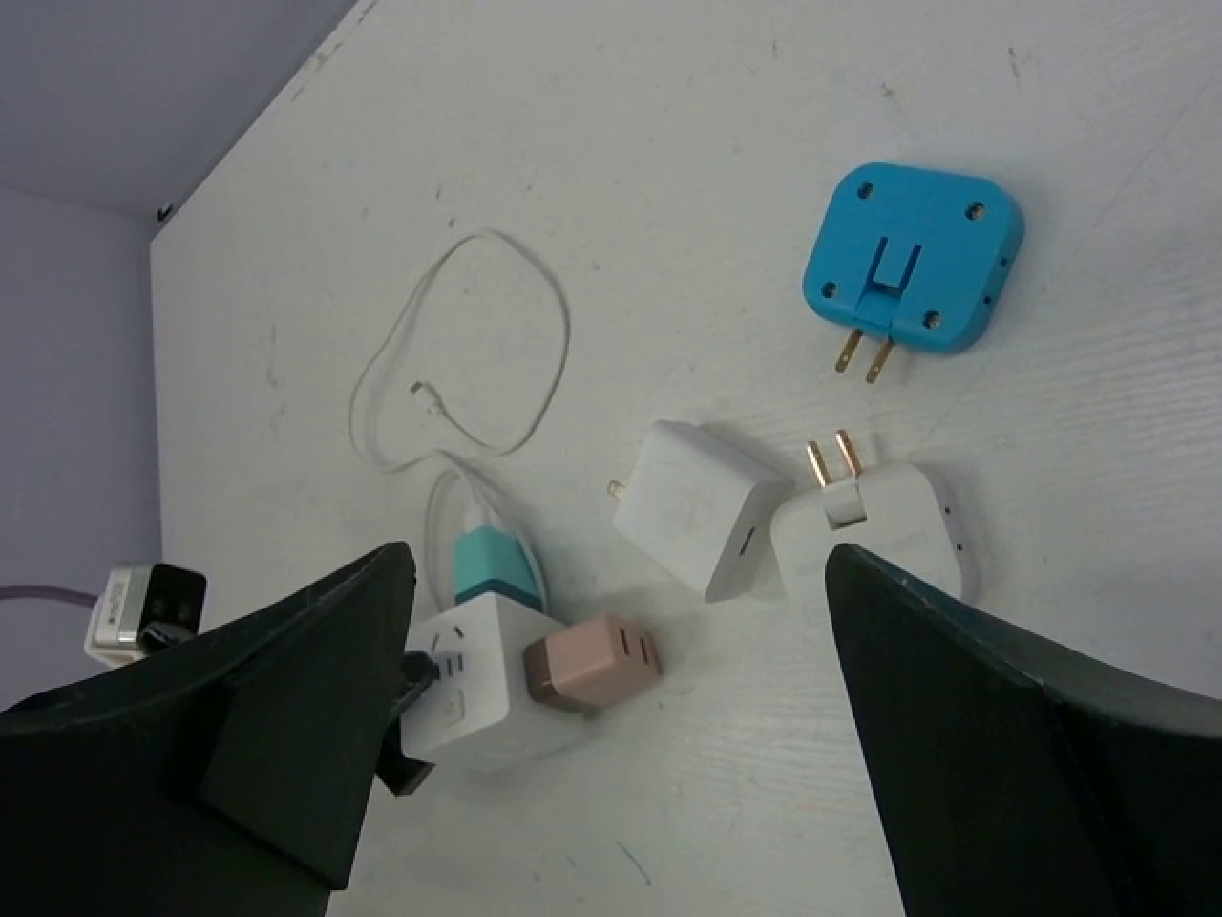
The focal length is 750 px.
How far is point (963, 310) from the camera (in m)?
0.238
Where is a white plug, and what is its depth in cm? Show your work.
Position in the image: (892, 511)
Edges: (775, 522), (956, 511)
Apparent size = √((956 - 775)² + (522 - 511)²) = 181 px
Actual size ≈ 6.3 cm
Distance = focal length · actual size / apparent size = 750 · 6.3 / 181 = 26.1 cm
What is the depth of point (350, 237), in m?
0.536
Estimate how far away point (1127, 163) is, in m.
0.221
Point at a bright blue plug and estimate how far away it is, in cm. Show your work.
Position in the image: (913, 253)
Edges: (869, 381), (943, 172)
Apparent size = √((943 - 869)² + (381 - 172)²) = 222 px
Actual size ≈ 7.1 cm
Distance = focal length · actual size / apparent size = 750 · 7.1 / 222 = 24.0 cm
